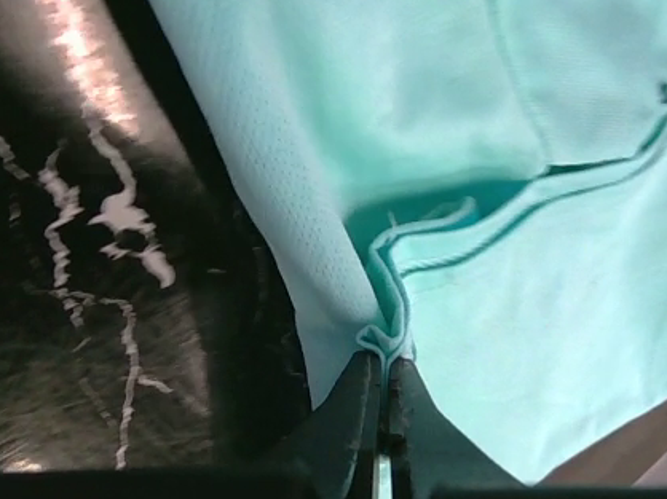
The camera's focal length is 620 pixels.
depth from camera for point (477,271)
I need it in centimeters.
about 20.2 cm
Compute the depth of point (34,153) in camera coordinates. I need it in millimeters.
about 125 mm
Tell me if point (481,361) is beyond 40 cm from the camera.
no
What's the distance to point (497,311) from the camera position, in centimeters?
about 21.8 cm
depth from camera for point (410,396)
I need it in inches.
about 4.4 in
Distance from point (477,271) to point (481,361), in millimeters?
about 41 mm
